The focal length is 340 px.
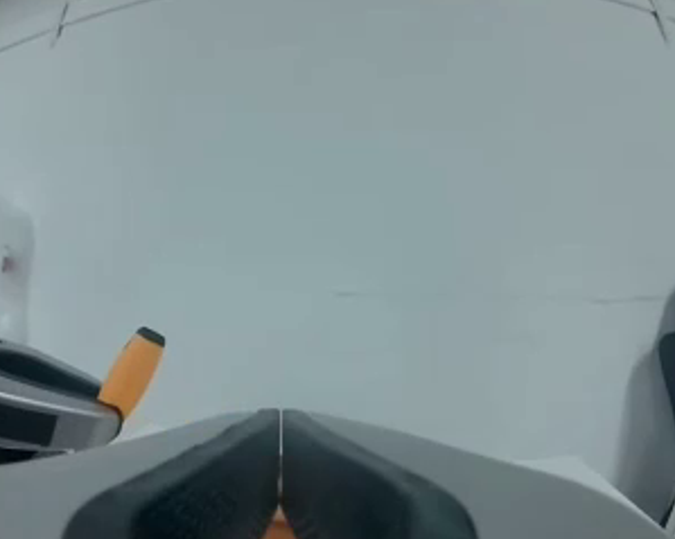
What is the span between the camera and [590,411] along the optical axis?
2.784ft

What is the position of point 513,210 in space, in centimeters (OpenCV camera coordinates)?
(47.9, -15.1, 87.9)

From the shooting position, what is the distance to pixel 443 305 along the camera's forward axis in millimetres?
876

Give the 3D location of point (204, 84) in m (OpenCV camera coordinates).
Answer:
(-0.411, -0.584, 0.927)

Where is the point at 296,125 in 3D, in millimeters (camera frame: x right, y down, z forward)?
(-110, -410, 909)

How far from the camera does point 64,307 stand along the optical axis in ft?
3.026

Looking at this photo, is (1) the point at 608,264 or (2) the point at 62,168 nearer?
(1) the point at 608,264

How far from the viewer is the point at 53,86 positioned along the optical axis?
95.9 cm

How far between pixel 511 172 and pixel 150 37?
1281 millimetres

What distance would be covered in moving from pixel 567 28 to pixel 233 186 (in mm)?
1222

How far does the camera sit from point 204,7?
3.087 ft

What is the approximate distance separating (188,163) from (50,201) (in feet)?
1.877

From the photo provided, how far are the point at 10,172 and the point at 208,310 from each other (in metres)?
1.051

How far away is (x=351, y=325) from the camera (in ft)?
2.896

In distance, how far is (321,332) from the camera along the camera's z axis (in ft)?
2.903

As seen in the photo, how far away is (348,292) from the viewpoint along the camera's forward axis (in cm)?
88.6

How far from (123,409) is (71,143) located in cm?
124.0

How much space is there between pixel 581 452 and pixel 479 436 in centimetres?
33.7

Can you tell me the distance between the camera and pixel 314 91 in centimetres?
91.1
